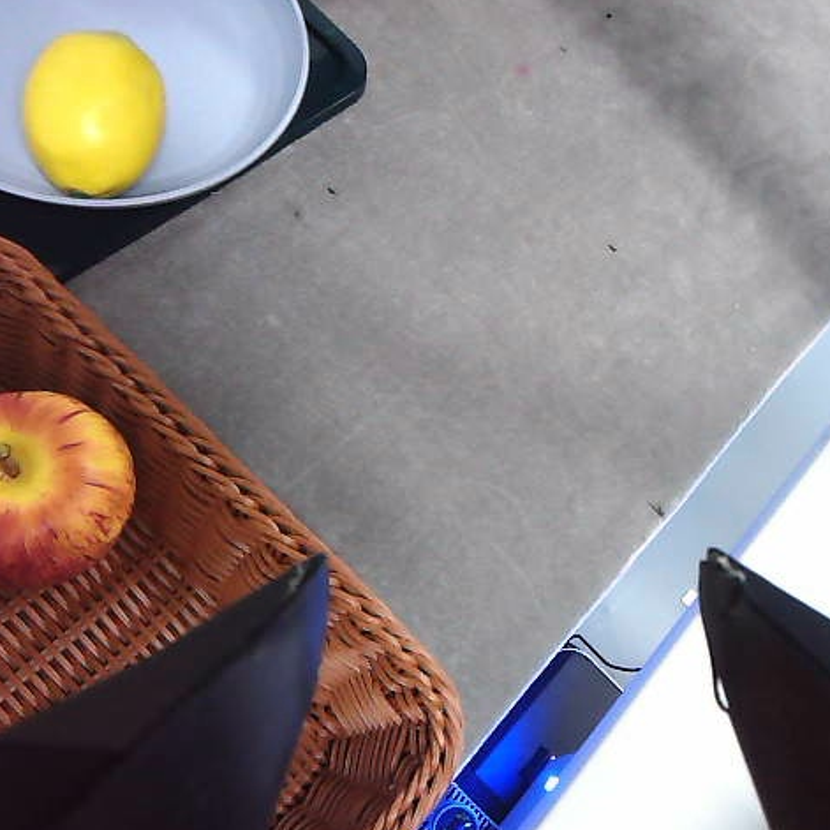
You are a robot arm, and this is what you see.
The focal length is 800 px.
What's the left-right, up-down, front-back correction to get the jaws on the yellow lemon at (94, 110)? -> Left: 18.8 cm, up: 7.4 cm, forward: 26.8 cm.
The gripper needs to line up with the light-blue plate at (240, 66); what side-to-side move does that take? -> Left: 15.4 cm.
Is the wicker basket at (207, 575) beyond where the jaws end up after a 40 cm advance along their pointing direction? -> Nope.
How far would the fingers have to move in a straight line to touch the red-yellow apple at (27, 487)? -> 21.9 cm.
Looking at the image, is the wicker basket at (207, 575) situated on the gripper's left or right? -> Left.
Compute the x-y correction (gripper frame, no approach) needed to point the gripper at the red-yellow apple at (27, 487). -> Left: 16.7 cm, down: 4.7 cm.
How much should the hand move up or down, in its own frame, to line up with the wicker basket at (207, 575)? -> Down: 10.9 cm.
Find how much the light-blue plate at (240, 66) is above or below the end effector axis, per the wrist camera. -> Up: 9.8 cm.
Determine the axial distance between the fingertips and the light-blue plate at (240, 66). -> 37.3 cm.
